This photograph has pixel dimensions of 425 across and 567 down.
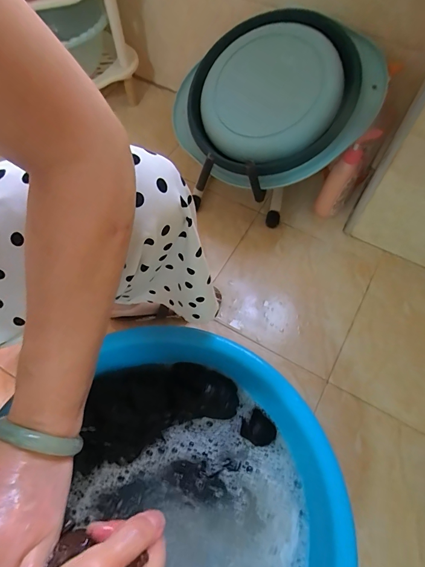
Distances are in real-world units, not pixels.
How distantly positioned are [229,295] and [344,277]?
253 mm

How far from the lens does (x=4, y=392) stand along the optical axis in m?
0.651

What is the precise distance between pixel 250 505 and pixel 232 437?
0.091 m

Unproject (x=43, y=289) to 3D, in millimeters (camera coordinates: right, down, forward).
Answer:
(-114, 4, 232)

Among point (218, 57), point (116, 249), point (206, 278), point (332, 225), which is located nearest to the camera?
point (116, 249)

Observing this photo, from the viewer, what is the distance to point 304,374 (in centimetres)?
66.8

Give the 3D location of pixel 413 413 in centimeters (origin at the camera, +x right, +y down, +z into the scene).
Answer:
(37.2, 23.9, 63.6)

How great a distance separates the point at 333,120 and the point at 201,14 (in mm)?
465

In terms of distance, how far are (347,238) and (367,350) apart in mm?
265

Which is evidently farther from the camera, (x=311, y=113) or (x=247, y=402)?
(x=311, y=113)

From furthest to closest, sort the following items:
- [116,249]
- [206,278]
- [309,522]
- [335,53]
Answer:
[335,53], [309,522], [206,278], [116,249]

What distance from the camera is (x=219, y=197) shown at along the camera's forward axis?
2.867ft

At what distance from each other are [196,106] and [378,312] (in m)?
0.580

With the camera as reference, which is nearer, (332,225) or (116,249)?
(116,249)

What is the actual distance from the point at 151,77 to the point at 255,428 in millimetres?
1007

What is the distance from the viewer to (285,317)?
72.2 centimetres

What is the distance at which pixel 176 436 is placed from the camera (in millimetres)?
533

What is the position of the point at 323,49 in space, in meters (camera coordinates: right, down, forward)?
(0.204, -0.428, 0.632)

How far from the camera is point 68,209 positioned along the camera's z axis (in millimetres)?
212

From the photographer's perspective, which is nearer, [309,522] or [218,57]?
[309,522]

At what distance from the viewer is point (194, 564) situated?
464 millimetres

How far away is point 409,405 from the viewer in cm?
64.3

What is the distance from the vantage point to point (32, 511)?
0.228 meters
